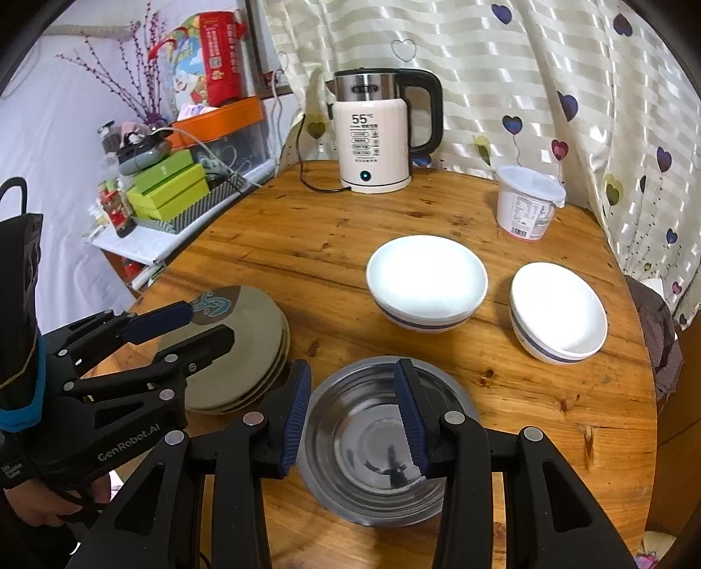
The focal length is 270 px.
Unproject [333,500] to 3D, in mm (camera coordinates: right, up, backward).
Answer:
(-11, -131, -137)

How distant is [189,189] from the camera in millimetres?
506

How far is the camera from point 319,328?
0.928ft

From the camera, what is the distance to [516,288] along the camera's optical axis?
0.697 feet

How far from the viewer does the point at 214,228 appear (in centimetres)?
46.6

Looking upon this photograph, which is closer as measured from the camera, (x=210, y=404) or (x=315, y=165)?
(x=210, y=404)

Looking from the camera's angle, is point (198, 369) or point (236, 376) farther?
point (236, 376)

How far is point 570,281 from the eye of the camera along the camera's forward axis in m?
0.213

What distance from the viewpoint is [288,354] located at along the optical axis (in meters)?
0.264

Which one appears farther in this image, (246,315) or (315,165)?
(315,165)

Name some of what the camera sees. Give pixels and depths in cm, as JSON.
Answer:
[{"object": "varnished wooden table", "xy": [307, 245], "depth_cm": 38.6}, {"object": "steel bowl", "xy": [364, 442], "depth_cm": 19.4}]

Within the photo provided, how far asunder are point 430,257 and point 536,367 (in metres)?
0.161

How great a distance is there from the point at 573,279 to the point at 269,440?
301mm

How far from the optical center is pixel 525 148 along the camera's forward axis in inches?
17.32

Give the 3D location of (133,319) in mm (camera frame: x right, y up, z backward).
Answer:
(-145, -15, -137)

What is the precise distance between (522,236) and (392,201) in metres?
0.231

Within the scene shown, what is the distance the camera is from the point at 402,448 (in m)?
0.190

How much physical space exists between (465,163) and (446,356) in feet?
1.564
